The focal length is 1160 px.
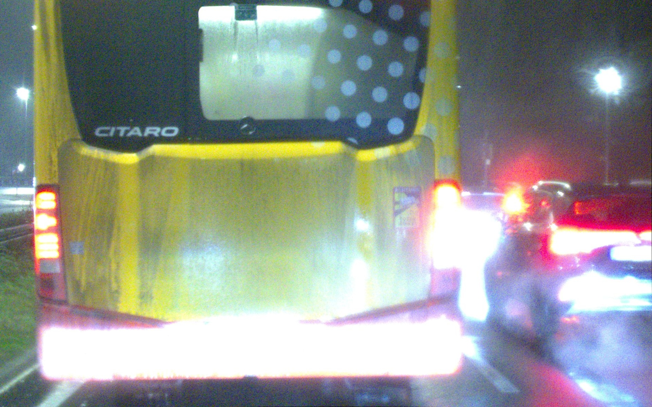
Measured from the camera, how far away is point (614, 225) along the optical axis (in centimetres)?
1108

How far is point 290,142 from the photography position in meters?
6.51

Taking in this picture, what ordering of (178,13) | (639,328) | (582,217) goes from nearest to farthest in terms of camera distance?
1. (178,13)
2. (639,328)
3. (582,217)

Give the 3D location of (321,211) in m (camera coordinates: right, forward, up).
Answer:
(-0.01, 6.56, -0.07)

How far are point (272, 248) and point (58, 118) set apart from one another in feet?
4.58

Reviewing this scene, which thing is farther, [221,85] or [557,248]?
[557,248]

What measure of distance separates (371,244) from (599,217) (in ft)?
17.0

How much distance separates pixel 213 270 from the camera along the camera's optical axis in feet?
21.4

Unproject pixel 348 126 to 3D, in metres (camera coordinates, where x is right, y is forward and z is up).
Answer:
(0.14, 6.52, 0.41)

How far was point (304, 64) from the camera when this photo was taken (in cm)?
652

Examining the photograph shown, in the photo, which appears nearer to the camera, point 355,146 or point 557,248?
point 355,146

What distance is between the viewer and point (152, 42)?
21.4 ft

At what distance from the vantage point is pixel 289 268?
6530 millimetres

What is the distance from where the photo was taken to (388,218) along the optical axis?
6.56 metres

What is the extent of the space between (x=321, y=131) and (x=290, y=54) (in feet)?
1.52

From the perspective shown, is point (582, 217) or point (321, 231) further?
point (582, 217)

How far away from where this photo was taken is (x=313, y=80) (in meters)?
6.52

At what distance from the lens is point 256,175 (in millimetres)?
6506

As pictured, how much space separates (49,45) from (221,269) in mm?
1574

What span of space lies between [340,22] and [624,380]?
14.3ft

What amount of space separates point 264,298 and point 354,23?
161cm

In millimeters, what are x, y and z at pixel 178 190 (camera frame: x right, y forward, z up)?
(-809, 6496, 52)

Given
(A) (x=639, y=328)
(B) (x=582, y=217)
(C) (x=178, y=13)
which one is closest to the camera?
(C) (x=178, y=13)
